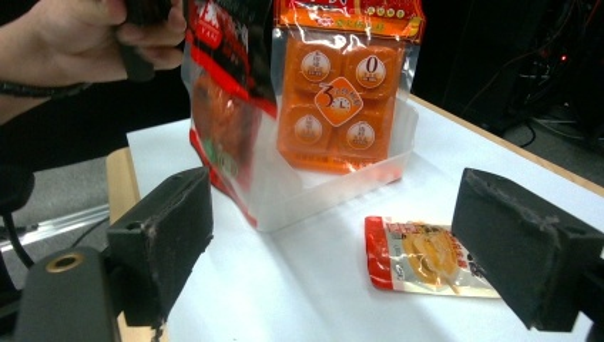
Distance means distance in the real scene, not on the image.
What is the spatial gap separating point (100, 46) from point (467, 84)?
1590 mm

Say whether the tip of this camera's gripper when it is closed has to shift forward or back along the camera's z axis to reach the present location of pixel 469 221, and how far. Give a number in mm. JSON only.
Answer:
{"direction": "back", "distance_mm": 25}

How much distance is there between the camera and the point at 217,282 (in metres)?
0.30

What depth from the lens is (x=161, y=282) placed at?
69mm

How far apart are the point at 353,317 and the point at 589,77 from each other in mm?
2050

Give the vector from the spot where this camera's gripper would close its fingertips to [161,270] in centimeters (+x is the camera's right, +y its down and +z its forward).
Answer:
(-4.0, 1.6, -4.4)

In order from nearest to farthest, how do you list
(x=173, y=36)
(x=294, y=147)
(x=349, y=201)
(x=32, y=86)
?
(x=173, y=36)
(x=32, y=86)
(x=349, y=201)
(x=294, y=147)

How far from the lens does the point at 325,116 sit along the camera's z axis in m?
0.40

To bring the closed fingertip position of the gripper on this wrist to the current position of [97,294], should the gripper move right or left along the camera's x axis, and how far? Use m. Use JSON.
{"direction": "left", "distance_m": 0.044}

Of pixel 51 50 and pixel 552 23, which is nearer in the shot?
pixel 51 50

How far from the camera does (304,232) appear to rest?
0.35 metres

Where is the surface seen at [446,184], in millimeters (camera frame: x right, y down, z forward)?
(189, 18, 402)

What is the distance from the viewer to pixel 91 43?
251mm

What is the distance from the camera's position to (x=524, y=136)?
1.62 metres

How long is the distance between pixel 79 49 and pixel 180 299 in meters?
0.23

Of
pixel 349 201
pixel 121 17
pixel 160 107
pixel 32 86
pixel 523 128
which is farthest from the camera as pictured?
pixel 523 128

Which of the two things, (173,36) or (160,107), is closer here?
(173,36)

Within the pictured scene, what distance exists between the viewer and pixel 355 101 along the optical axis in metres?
0.39

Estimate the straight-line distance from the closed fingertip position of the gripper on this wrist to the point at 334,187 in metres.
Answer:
0.23

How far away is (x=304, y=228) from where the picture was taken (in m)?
0.35

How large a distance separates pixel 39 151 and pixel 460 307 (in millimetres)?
1624

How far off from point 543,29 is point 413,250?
165.7cm

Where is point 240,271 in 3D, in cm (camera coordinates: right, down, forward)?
(-6.1, 10.1, 30.8)

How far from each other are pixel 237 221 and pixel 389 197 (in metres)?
0.19

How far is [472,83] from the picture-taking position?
146.7 cm

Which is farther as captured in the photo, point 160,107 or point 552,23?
point 552,23

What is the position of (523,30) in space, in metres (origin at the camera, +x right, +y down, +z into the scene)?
(0.907, -0.571, 1.254)
